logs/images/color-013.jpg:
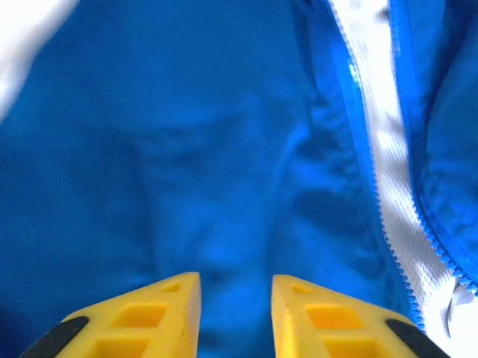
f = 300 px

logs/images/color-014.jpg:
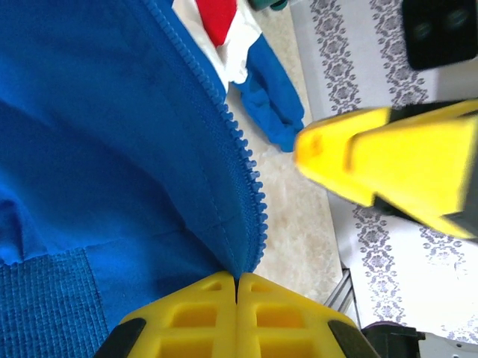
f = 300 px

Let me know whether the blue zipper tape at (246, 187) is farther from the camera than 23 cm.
no

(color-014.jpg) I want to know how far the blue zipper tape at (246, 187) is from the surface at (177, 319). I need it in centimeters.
4.3 cm

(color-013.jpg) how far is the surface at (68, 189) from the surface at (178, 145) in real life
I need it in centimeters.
It comes to 5.0 cm.

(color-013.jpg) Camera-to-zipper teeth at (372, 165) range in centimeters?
Close to 14.8 cm.

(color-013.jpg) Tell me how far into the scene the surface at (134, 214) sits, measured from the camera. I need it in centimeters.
12.8 cm.

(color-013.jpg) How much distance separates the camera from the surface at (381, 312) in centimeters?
6.8 cm, roughly.

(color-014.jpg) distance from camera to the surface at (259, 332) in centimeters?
Around 6.0 cm.

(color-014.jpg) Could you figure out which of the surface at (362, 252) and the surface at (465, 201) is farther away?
The surface at (362, 252) is further.

